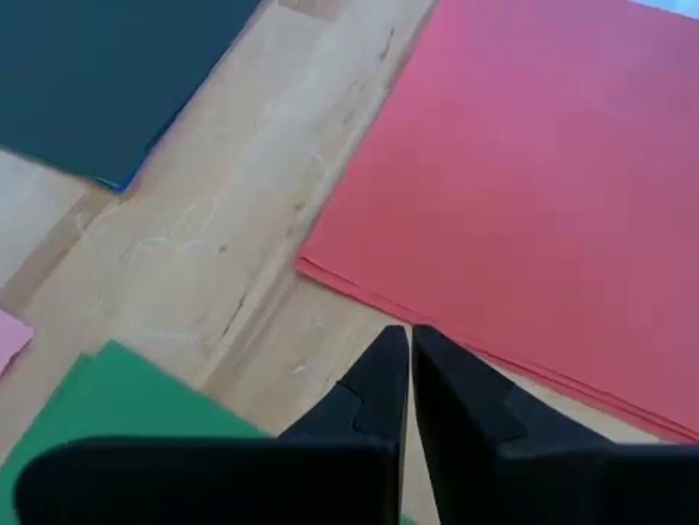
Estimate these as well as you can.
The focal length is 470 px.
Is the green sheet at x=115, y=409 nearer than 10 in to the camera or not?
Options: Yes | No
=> Yes
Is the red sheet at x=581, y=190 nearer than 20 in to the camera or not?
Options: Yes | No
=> Yes
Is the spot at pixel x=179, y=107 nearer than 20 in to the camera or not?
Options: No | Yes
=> Yes
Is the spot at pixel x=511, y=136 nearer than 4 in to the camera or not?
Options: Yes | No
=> No
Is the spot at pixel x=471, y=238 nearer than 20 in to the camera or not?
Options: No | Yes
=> Yes
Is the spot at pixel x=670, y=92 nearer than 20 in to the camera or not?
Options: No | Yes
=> Yes
